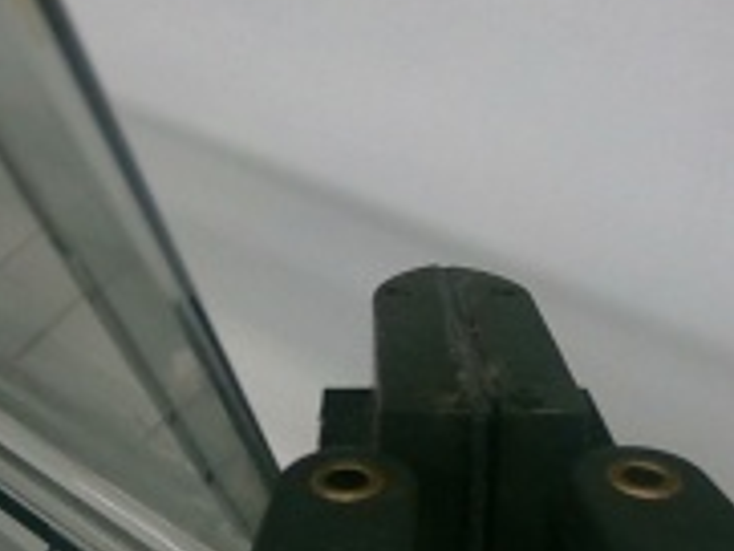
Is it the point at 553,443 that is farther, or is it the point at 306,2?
the point at 306,2

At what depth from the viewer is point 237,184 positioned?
221mm

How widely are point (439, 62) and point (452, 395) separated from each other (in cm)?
16.6

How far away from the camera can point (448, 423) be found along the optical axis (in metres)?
0.08

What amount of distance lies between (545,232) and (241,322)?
0.230 ft

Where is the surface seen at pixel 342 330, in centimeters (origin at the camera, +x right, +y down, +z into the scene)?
(-0.5, 1.2, 19.0)

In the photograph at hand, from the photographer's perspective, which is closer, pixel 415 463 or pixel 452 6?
pixel 415 463

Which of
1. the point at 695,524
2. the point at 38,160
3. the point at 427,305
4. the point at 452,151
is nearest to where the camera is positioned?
the point at 695,524

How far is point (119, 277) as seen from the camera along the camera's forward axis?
0.21 m

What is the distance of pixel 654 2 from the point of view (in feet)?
0.75

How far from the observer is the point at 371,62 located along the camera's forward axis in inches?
9.31

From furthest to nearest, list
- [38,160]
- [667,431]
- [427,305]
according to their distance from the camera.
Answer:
[38,160], [667,431], [427,305]

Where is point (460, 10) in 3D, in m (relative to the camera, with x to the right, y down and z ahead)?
(0.026, -0.072, 0.242)

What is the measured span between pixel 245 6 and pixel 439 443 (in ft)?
0.69

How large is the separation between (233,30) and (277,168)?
0.06 meters

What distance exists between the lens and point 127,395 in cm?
18.8

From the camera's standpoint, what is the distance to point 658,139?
204mm

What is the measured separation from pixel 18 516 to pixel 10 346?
0.262 feet

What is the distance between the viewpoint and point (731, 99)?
0.21 meters

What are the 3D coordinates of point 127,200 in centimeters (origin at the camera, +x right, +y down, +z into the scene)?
(-6.0, -1.9, 22.3)

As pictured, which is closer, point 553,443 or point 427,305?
point 553,443

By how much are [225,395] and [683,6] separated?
0.15 meters

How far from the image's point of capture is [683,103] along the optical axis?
20.9 cm
